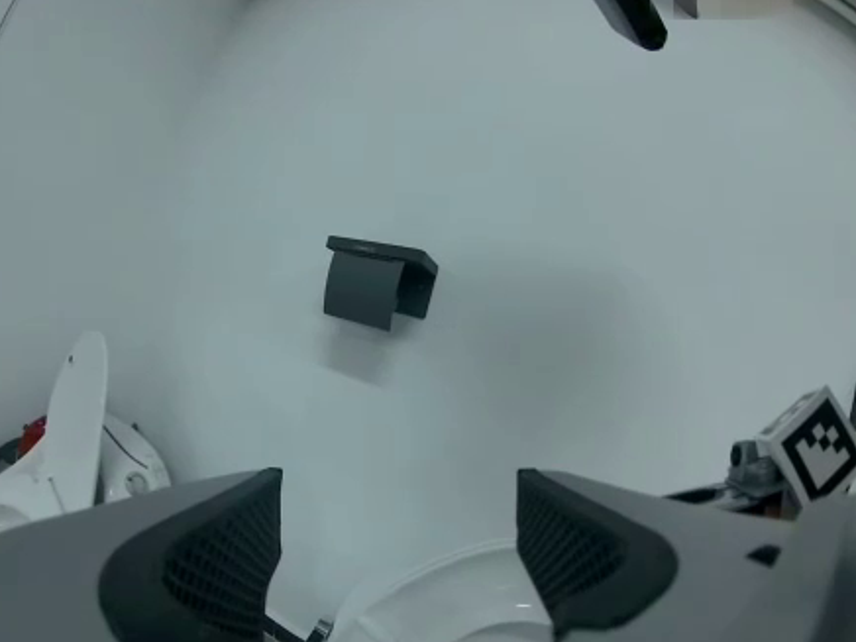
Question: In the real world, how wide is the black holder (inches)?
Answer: 7.1 inches

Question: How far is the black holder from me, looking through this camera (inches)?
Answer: 17.5 inches

